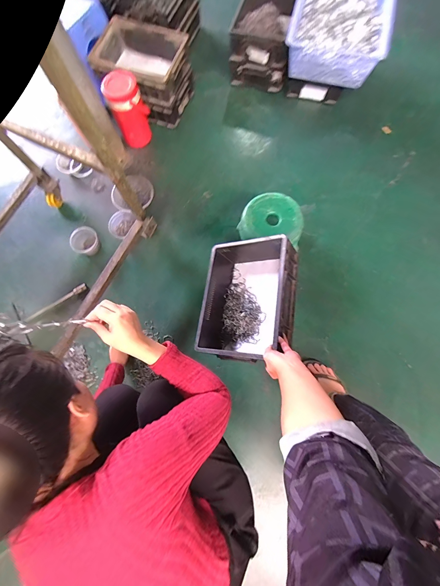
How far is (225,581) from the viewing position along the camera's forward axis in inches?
18.91

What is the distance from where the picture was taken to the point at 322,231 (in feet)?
3.60

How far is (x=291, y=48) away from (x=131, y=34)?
67.7 centimetres

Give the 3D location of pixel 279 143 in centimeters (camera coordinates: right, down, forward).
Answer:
(27.6, -69.6, 124.3)

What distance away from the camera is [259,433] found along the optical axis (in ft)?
3.02

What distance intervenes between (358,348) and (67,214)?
1.34 meters

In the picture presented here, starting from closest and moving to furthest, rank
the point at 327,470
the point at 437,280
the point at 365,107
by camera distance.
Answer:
the point at 327,470
the point at 437,280
the point at 365,107

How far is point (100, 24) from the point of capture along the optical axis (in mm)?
1126

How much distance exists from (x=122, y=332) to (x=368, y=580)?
0.45 metres

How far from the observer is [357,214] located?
1.15 meters

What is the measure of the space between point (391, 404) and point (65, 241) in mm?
1418

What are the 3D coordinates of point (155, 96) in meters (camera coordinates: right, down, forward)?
(-0.272, -0.830, 1.133)

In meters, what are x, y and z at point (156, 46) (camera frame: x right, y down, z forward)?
(-0.278, -1.073, 1.165)

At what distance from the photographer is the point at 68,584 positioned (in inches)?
14.27

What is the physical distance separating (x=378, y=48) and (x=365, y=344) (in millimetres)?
1157

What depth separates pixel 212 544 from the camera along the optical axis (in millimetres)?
461

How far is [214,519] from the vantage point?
0.52 m

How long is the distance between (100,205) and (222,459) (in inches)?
43.21

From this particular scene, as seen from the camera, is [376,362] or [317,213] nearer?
[376,362]

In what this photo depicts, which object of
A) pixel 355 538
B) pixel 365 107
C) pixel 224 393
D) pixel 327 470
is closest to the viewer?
pixel 355 538

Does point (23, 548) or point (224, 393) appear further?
point (224, 393)

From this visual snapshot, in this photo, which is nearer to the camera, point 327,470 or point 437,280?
point 327,470

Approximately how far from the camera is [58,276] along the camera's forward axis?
111.9 centimetres
